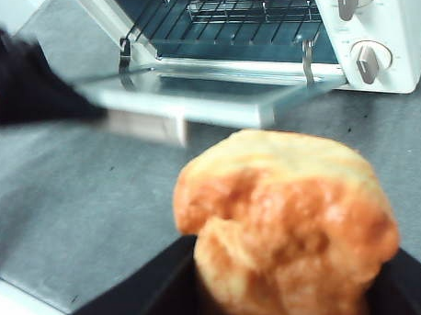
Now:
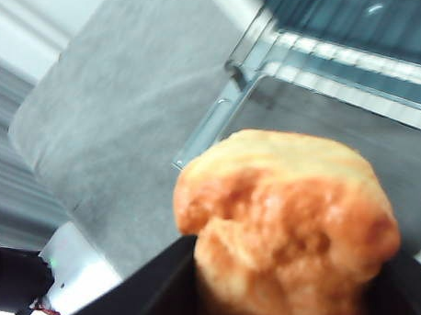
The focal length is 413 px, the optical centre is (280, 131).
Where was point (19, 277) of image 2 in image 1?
out of view
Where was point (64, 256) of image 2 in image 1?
out of view
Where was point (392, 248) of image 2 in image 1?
on the gripper
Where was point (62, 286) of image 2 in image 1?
out of view
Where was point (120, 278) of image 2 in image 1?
[25, 288]
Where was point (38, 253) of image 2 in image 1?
out of view
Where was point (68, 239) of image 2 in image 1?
out of view
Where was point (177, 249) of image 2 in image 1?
on the gripper
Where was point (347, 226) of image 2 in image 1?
moved
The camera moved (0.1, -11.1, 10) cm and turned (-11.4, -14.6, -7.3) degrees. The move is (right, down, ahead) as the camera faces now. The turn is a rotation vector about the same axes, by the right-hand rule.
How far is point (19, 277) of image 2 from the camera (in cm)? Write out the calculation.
Match in image 1: out of view, so can't triangulate
Depth by eye ≈ 45.3 cm
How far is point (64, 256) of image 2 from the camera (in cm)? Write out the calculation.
Match in image 1: out of view, so can't triangulate
Depth by eye ≈ 49.6 cm
